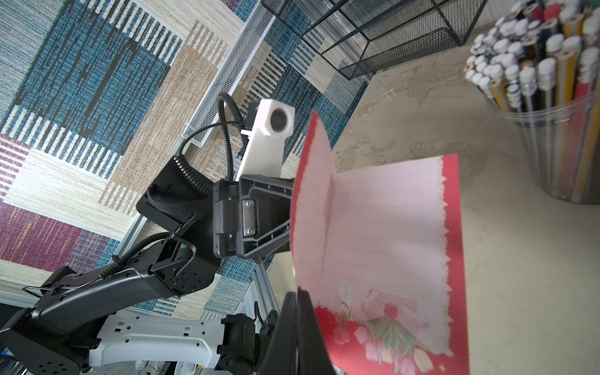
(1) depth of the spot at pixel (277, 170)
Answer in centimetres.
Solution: approximately 22.2cm
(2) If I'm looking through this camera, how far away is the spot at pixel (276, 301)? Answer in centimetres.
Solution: approximately 57.5cm
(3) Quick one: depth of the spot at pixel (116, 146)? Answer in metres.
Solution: approximately 0.549m
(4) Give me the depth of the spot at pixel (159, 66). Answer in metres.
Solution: approximately 0.545m
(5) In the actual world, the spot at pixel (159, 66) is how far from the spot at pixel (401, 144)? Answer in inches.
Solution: approximately 24.5in
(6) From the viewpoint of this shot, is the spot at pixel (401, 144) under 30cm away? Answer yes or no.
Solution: no
